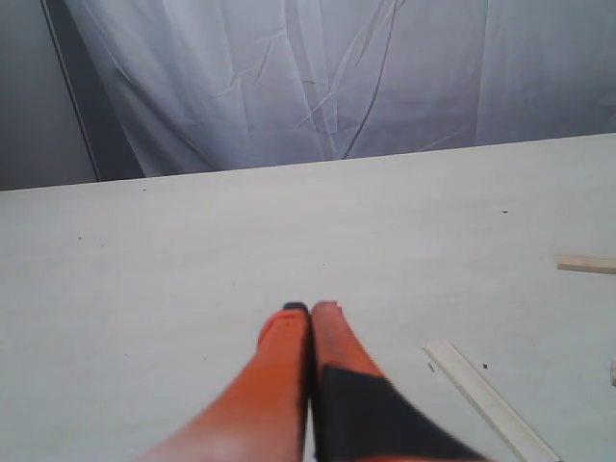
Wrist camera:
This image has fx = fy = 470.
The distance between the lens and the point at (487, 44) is 30.6 in.
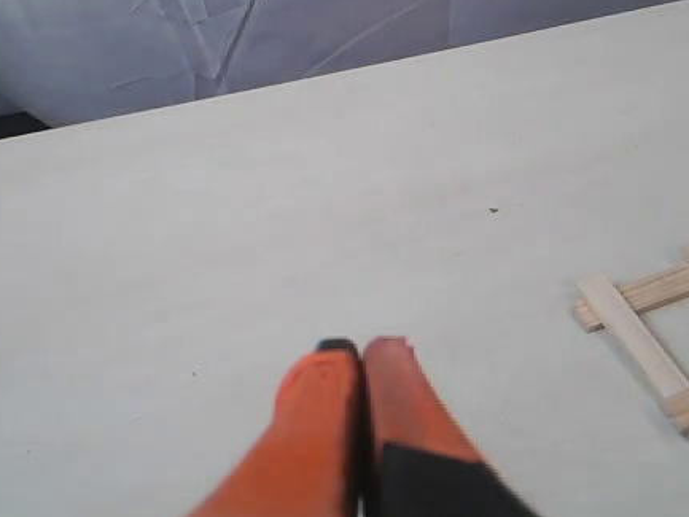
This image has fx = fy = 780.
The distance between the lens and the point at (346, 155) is 22.9 in.
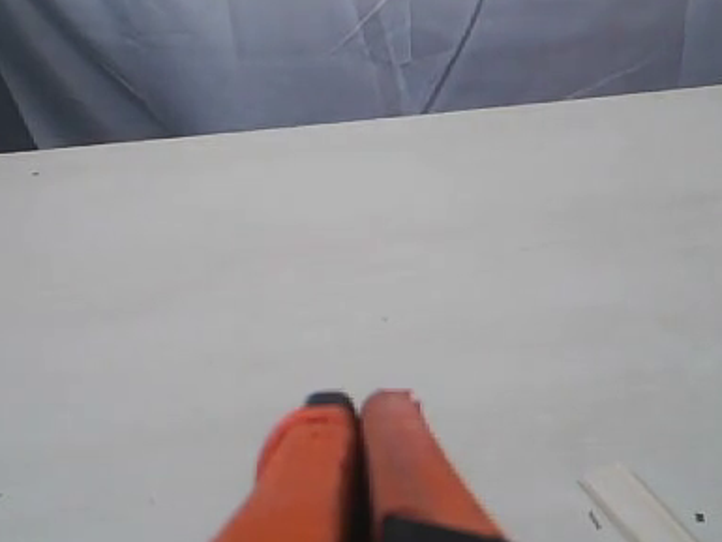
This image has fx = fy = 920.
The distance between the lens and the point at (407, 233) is 21.7 in.
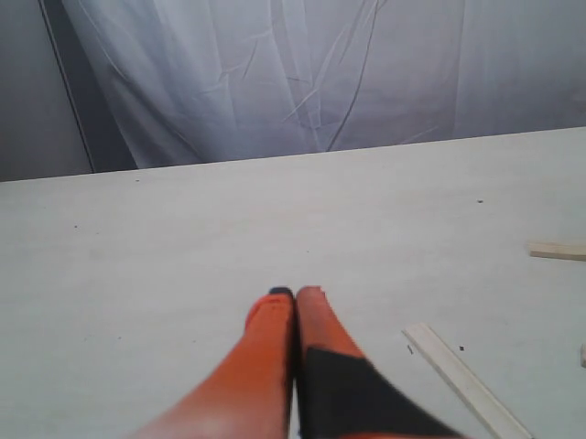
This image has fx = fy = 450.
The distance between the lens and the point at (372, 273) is 17.3 in.
